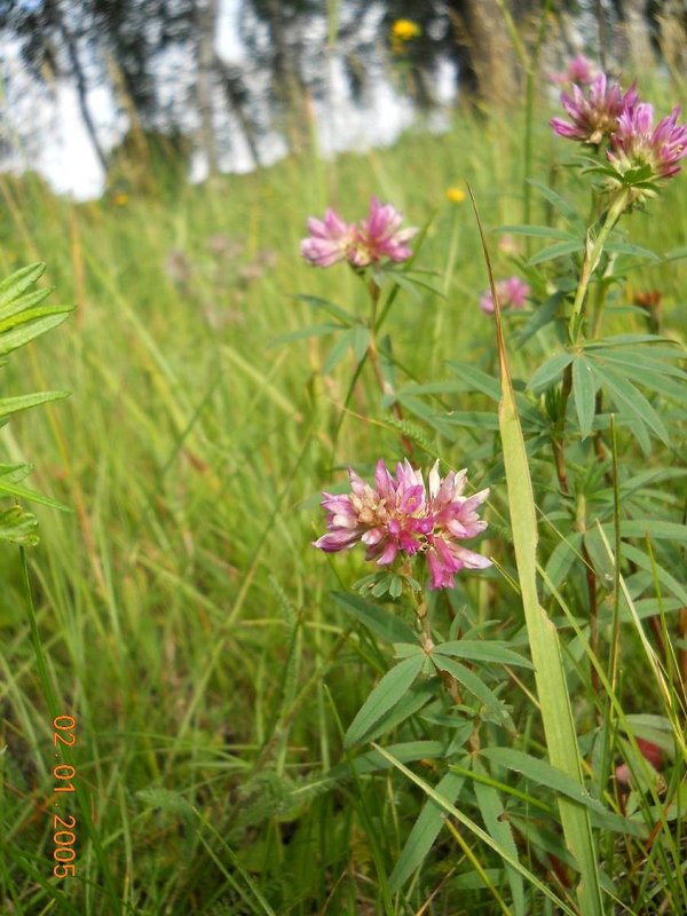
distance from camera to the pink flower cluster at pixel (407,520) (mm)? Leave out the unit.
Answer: 276
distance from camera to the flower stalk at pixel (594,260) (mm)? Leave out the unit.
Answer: 296
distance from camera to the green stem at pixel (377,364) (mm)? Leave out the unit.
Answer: 375
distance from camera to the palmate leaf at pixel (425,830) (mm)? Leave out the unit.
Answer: 276
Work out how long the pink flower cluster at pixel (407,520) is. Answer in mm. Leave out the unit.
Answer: 35
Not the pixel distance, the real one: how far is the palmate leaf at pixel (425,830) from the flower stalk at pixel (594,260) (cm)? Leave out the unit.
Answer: 13.2
